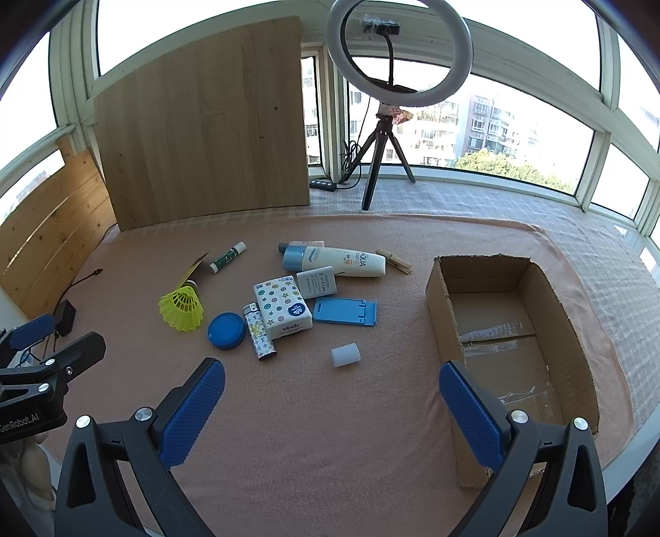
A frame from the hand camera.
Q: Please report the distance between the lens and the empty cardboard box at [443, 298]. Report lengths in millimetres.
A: 255mm
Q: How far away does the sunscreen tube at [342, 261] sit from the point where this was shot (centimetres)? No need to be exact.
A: 35cm
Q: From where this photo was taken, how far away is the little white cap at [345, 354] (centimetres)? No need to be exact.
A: 27cm
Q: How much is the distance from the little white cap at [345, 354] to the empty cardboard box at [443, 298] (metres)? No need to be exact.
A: 0.12m
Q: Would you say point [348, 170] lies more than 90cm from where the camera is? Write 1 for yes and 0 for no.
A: 0
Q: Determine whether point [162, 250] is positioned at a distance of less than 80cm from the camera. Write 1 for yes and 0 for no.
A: 1
